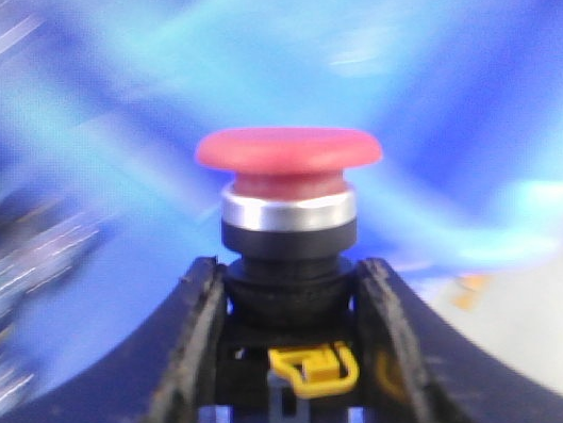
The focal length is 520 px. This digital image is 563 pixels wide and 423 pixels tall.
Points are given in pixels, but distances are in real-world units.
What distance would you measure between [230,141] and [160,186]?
0.11 metres

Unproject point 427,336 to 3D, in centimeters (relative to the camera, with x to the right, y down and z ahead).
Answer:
(2.3, 2.0, 8.4)

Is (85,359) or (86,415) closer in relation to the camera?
(86,415)

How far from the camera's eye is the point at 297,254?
0.11 m

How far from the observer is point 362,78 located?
41.1cm

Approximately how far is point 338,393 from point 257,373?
1.2cm

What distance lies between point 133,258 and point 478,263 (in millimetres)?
221

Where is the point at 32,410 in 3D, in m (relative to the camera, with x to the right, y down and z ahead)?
(-0.030, 0.024, 0.065)

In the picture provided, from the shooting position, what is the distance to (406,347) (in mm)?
81

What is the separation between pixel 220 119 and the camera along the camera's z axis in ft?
0.73

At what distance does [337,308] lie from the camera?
9.1cm

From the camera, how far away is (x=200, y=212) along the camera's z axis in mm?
208

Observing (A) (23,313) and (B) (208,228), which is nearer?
(B) (208,228)

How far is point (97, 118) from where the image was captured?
0.734 ft

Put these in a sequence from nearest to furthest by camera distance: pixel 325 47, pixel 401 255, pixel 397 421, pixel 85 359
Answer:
pixel 397 421, pixel 401 255, pixel 85 359, pixel 325 47

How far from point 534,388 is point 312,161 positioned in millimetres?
52

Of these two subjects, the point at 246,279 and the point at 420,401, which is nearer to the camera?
the point at 420,401

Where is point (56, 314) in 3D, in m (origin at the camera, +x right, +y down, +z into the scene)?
(-0.135, 0.062, 0.324)

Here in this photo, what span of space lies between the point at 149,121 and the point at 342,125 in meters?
0.20

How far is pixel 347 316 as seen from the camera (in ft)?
0.29

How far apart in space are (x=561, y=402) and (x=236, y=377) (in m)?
0.04

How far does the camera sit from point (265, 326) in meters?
0.09

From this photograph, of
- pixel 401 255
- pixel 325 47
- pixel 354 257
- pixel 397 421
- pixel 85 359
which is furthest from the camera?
pixel 325 47
